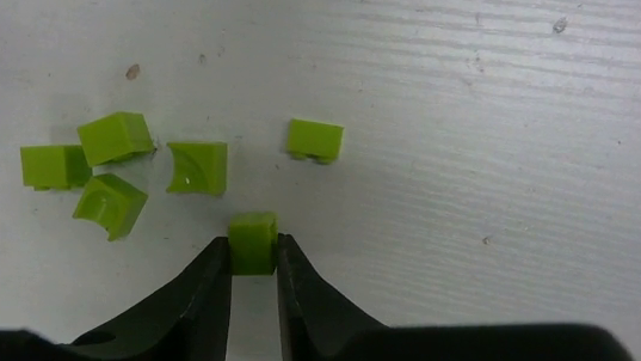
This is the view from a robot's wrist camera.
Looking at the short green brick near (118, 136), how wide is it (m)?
0.014 m
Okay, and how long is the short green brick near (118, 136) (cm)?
2.0 cm
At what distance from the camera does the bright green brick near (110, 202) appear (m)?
0.152 m
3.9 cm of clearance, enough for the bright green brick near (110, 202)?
yes
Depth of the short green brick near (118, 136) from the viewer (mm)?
144 mm
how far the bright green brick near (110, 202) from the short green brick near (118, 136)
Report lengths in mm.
22 mm
